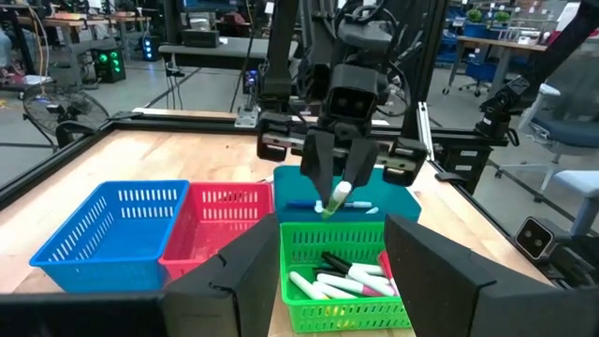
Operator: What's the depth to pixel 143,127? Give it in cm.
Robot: Its depth is about 71.1 cm.
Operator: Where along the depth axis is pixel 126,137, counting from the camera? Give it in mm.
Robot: Close to 666 mm.
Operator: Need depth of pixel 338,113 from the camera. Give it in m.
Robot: Somewhere near 0.321 m.
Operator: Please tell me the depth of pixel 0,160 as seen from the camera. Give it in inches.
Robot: Pixel 0,160 sits about 84.8 in away.
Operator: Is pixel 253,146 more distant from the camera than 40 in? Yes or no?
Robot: No.
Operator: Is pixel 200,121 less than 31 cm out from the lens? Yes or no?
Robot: No.
